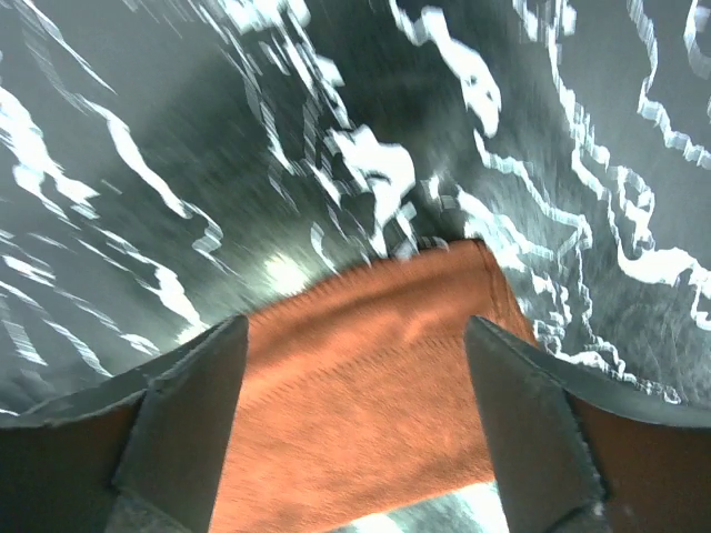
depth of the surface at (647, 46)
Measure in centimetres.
17.2 cm
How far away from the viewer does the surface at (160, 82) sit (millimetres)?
190 mm
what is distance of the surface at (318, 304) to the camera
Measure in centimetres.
22.0 cm
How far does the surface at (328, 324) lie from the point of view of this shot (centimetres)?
22.3 cm
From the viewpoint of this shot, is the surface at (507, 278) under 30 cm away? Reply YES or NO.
YES
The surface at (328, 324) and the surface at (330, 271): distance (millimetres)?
28 mm
